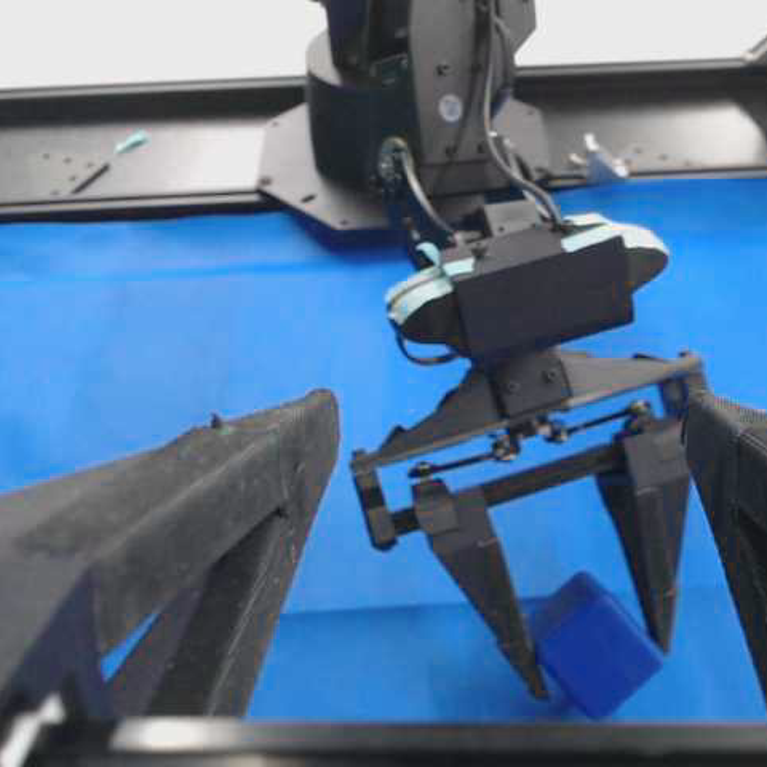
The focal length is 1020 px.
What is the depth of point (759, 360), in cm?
59.4
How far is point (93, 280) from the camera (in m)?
0.650
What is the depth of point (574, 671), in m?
0.408
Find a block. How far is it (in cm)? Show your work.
Position in the image: (598, 644)
Edges: (548, 599), (633, 692)
Size in pixels = √((633 − 548)² + (692 − 599)²) = 126 px
Real size ≈ 5.0 cm
Distance = focal length × real size ÷ size in pixels = 1020 × 5.0 ÷ 126 = 40.5 cm
